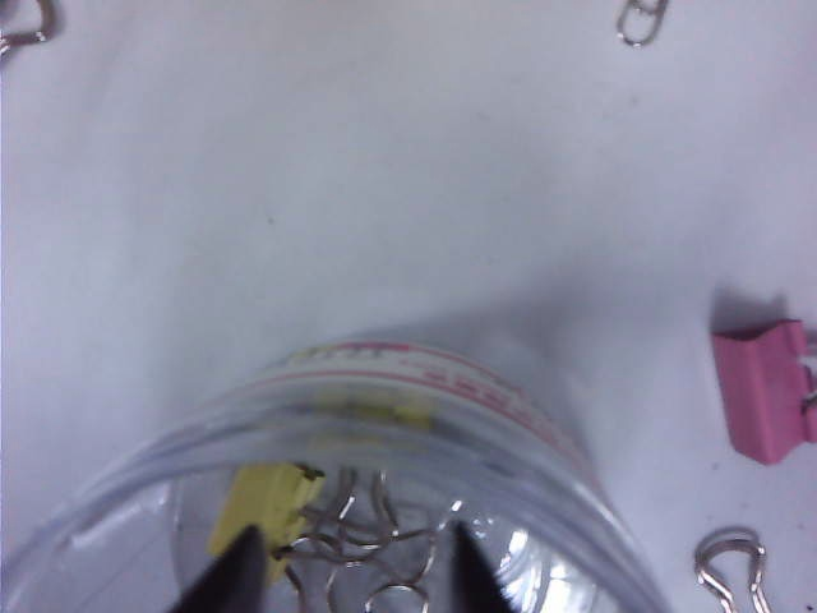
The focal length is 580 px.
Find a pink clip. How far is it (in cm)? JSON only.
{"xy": [767, 386], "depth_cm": 11.3}
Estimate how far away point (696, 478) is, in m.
0.125
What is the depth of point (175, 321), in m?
0.130
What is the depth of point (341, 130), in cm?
12.3
